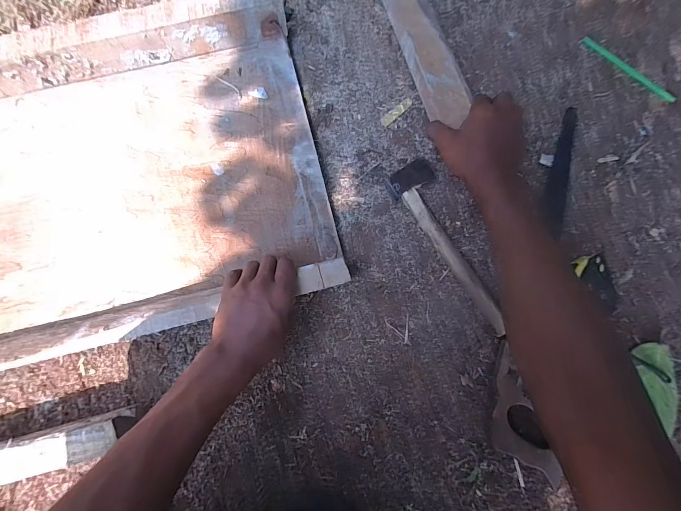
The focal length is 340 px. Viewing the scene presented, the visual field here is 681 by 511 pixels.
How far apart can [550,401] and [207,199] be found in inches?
17.58

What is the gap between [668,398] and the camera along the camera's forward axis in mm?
458

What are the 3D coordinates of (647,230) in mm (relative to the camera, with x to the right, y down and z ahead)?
(460, -37, 504)

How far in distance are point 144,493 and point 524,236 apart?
391mm

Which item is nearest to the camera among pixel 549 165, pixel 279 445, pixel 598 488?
pixel 598 488

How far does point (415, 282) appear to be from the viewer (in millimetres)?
477

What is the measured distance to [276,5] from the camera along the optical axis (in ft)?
1.495

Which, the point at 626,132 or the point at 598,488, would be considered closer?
the point at 598,488

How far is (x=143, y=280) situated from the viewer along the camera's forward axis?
0.450 meters

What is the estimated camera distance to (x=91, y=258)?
0.448 metres

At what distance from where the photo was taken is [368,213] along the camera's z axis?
1.608 feet

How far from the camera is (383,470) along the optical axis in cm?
44.2

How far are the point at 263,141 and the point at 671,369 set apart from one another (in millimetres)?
647

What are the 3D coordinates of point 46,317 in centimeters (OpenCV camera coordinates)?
(-38.3, 8.2, 43.9)

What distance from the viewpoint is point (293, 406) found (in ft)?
1.481

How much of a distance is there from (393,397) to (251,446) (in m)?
0.198

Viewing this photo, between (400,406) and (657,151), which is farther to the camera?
(657,151)

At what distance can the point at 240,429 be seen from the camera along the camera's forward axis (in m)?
0.444

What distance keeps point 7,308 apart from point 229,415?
320mm

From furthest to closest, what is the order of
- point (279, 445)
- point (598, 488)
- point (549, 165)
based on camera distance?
point (549, 165), point (279, 445), point (598, 488)

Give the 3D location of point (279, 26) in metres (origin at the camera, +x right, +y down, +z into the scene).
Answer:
(-0.087, -0.328, 0.483)

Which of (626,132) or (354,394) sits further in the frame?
(626,132)

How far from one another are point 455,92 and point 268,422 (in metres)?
0.500
